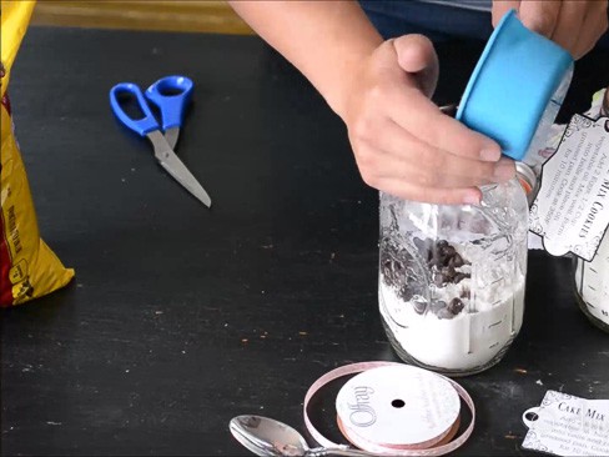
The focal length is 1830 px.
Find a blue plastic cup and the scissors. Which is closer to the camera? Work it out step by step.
Blue plastic cup: at (516, 88), depth ≈ 108.6 cm
Scissors: at (170, 127), depth ≈ 144.5 cm
Compare the depths: 108.6 < 144.5
Answer: blue plastic cup
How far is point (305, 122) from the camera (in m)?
1.48
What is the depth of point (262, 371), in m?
1.22
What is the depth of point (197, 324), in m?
1.25
